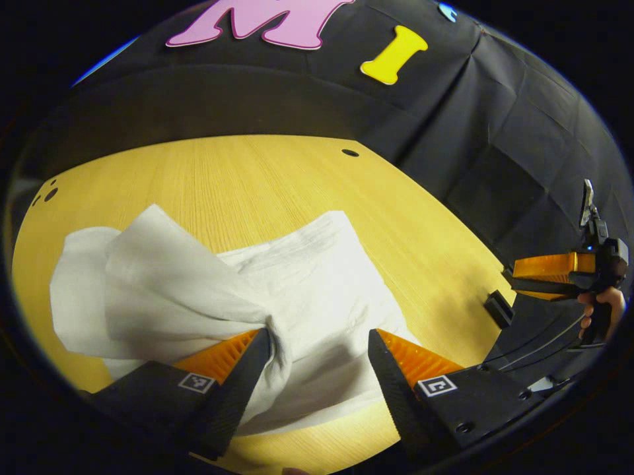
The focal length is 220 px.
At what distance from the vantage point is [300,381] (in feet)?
0.462

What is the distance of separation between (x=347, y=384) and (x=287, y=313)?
96 mm

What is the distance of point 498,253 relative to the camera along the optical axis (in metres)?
0.576

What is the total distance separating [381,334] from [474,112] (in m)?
0.868

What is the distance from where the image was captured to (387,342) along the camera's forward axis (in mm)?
117

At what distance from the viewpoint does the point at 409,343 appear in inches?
4.42

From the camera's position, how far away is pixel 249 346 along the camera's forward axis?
112 mm

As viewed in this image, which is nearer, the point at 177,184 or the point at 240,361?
the point at 240,361

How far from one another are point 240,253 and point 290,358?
13.7 cm

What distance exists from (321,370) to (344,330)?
0.052 meters

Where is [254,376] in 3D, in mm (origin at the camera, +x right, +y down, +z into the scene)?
(-40, 98, 101)

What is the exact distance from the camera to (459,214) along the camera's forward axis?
669 mm

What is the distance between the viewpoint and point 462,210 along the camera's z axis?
0.654 m

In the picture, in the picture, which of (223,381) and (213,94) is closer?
(223,381)

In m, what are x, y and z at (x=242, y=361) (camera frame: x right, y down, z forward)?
(-0.042, 0.078, 0.094)

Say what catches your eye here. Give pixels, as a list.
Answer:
- wooden desk (269, 178)
- small black bracket (497, 309)

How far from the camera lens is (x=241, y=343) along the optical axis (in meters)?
0.115

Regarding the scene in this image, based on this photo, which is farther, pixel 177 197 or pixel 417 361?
pixel 177 197
